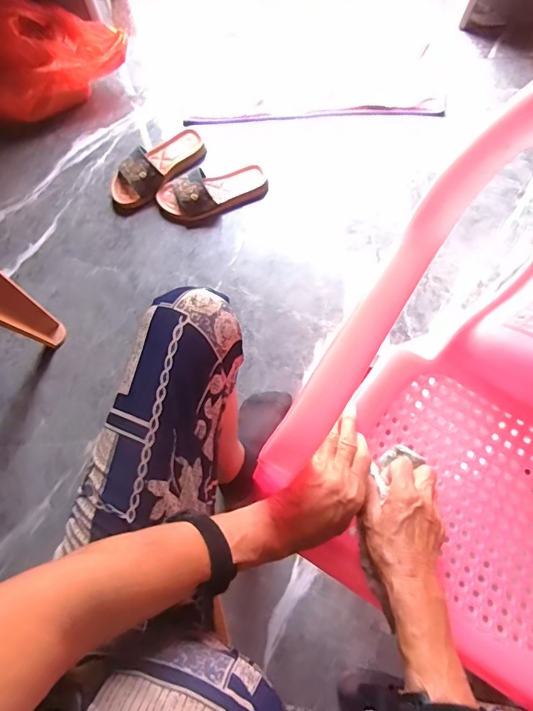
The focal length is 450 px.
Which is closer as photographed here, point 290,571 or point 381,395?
point 381,395

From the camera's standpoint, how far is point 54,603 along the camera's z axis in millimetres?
262

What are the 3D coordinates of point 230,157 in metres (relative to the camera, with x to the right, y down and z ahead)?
(-0.075, -0.417, 0.945)

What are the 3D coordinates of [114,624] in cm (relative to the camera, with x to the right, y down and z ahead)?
(-10.1, 17.9, 29.8)

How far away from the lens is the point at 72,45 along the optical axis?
36.61 inches

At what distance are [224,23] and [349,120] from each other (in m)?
0.43

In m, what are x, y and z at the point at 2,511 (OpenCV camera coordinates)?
(-0.461, 0.273, 0.783)

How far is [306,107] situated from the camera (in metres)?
1.00

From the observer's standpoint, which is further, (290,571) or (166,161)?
(166,161)

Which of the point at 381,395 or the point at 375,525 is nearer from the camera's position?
the point at 375,525

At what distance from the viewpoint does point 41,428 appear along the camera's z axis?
80.4 cm

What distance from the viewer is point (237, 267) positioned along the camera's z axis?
889 mm

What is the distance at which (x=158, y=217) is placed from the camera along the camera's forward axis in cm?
90.8

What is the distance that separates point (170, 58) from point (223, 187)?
1.366 ft

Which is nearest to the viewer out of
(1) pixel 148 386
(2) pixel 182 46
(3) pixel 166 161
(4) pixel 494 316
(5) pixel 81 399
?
(1) pixel 148 386

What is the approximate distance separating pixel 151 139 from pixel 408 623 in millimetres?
1006

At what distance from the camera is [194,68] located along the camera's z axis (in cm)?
105.7

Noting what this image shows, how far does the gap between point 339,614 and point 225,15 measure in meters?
1.32

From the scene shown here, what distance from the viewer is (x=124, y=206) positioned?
903mm

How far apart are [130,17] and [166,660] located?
1322 mm

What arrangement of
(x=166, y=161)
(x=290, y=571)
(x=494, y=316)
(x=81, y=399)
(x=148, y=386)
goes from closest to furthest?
(x=148, y=386) → (x=494, y=316) → (x=290, y=571) → (x=81, y=399) → (x=166, y=161)

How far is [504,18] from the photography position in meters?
1.02

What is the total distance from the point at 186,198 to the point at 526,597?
0.81m
